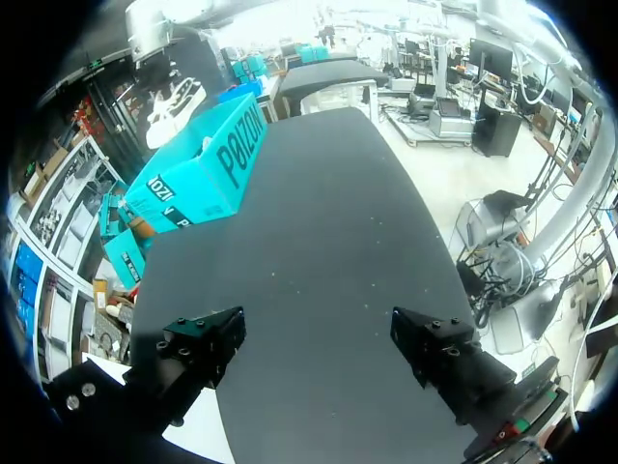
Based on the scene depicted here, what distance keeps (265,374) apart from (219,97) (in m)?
1.607

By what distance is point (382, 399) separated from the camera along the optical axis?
0.191 m

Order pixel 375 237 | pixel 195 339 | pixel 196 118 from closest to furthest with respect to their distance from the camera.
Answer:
1. pixel 195 339
2. pixel 375 237
3. pixel 196 118

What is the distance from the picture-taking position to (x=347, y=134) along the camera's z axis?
20.07 inches

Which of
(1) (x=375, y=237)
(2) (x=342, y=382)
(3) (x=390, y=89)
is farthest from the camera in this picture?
(3) (x=390, y=89)

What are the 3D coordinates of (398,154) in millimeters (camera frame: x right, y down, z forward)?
(664, -735, 1539)

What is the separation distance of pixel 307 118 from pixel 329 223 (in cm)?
48.0

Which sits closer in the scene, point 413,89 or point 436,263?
point 436,263

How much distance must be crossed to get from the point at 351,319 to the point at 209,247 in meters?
0.307

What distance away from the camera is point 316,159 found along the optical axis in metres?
0.461

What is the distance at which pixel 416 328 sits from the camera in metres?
0.081

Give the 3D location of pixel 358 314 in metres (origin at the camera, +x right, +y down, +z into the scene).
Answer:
(0.052, 0.100, 0.261)

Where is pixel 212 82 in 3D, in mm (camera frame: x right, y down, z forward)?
(-856, -1259, 1087)

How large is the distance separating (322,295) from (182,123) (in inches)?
19.00

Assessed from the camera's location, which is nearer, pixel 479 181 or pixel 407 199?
pixel 407 199

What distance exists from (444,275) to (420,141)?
5.706 feet

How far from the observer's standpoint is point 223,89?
1.146 m

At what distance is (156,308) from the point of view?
12.43 inches

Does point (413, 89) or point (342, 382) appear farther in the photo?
point (413, 89)

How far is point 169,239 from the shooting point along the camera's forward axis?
419mm

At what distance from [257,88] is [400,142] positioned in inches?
51.57

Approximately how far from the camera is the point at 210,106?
108.4cm

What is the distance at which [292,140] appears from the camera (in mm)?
540
